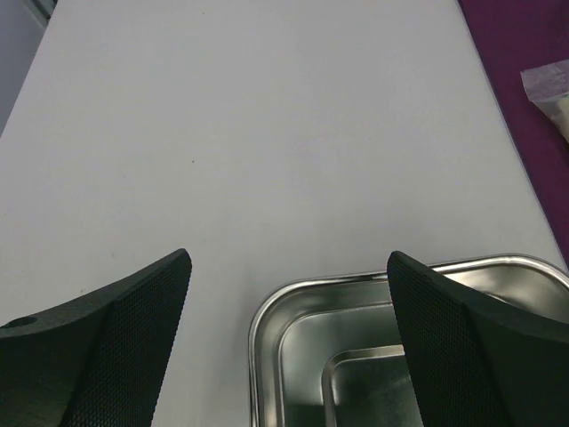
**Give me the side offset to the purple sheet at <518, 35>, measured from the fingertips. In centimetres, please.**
19 right

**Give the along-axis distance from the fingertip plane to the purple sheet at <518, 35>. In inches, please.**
9

